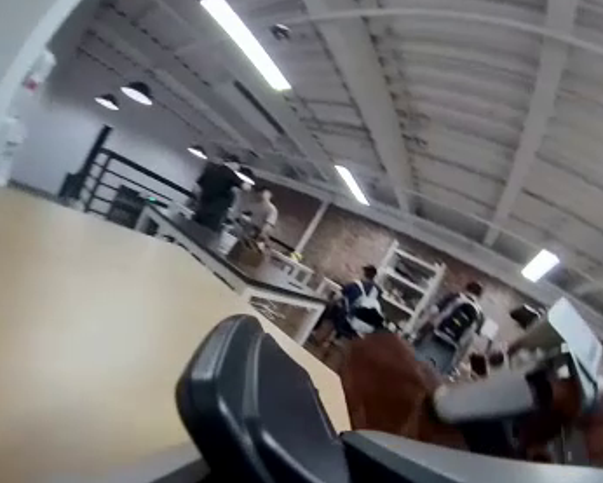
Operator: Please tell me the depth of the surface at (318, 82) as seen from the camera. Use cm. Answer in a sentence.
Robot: From where the picture was taken, the surface at (318, 82) is about 336.8 centimeters away.
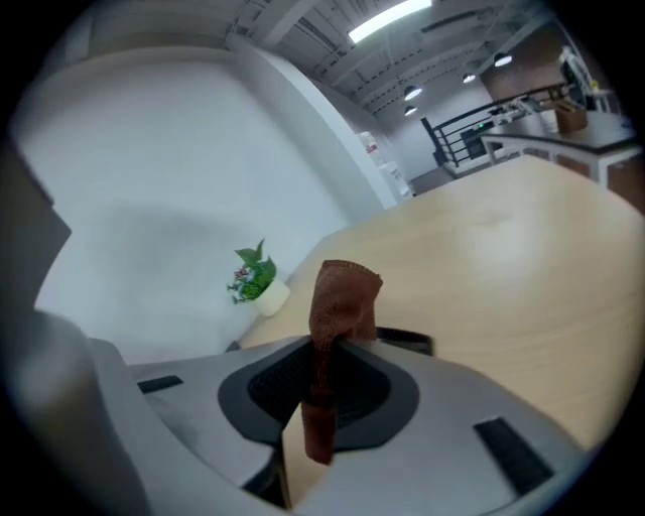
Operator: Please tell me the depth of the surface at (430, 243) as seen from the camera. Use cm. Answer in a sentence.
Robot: From where the picture was taken, the surface at (430, 243) is about 27.8 centimeters away.
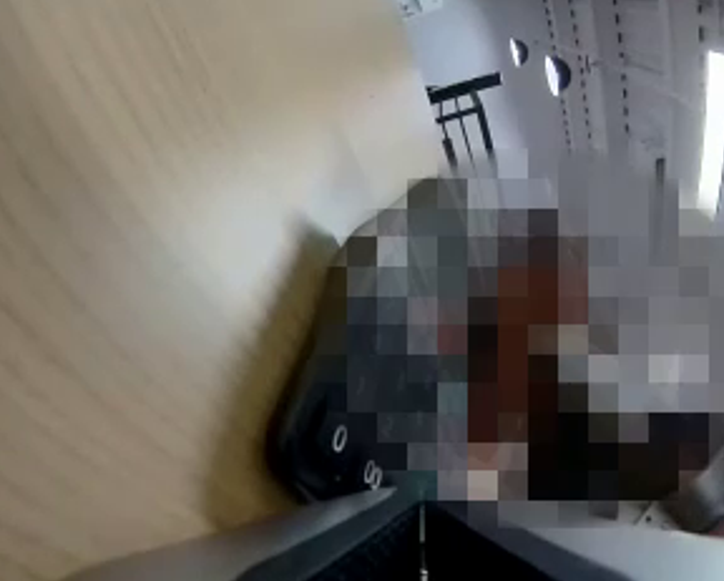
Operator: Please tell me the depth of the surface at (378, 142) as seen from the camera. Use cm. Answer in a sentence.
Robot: From where the picture was taken, the surface at (378, 142) is about 26.6 centimeters away.
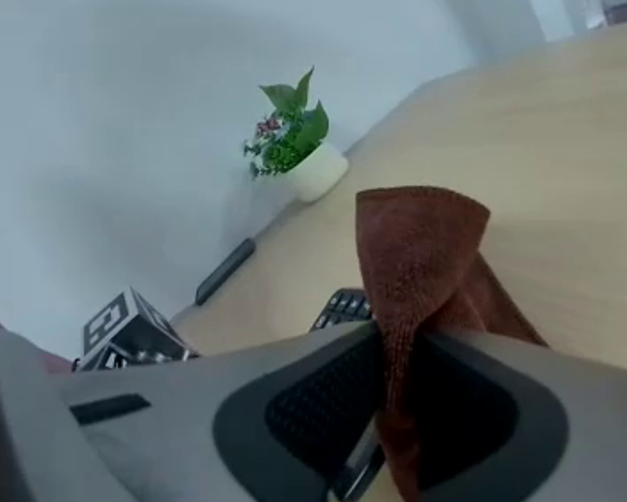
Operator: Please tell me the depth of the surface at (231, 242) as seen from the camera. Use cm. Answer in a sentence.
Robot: From where the picture was taken, the surface at (231, 242) is about 63.1 centimeters away.
